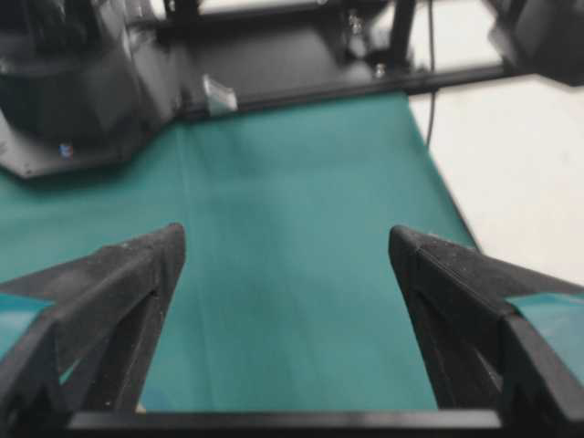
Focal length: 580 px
<question>If I'm looking through this camera, how far away is pixel column 313, row 351? In centimetres, please.</question>
<answer>~43.3 centimeters.</answer>
<question>If I'm looking through this camera, how far away is pixel column 71, row 85? In centimetres, please.</question>
<answer>~49.7 centimeters.</answer>
<question>If I'm looking through this camera, how far away is pixel column 402, row 370? In centimetres, please.</question>
<answer>~42.5 centimeters.</answer>
<question>If I'm looking through this camera, how far away is pixel column 70, row 350? In centimetres, please.</question>
<answer>~9.3 centimeters.</answer>
